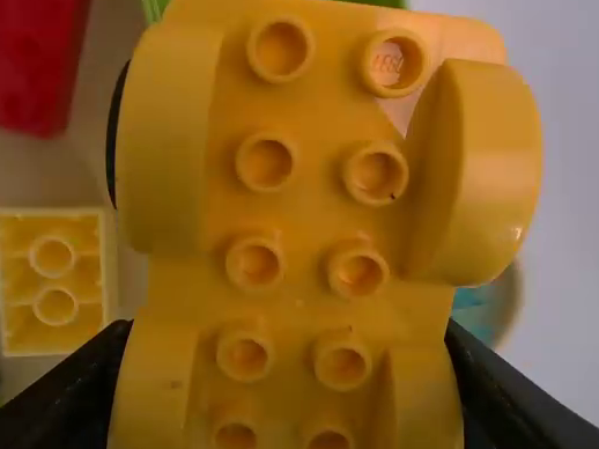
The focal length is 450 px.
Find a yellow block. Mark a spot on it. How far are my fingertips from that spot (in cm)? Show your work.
Where the fingertips would meet: pixel (275, 345), depth ≈ 9.5 cm
Yellow block: pixel (278, 193), depth ≈ 7.1 cm
Forward = object depth - fingertip depth = 7.1 - 9.5 = -2.4 cm
Right of the fingertips ≈ 0.0 cm
Down from the fingertips ≈ -3.3 cm
Straight-line distance = sqrt(forward^2 + right^2 + down^2) = sqrt((-2.4)^2 + 0.0^2 + (-3.3)^2) = 4.1 cm
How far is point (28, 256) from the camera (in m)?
0.140
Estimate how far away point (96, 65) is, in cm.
14.9
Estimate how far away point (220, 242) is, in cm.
7.3
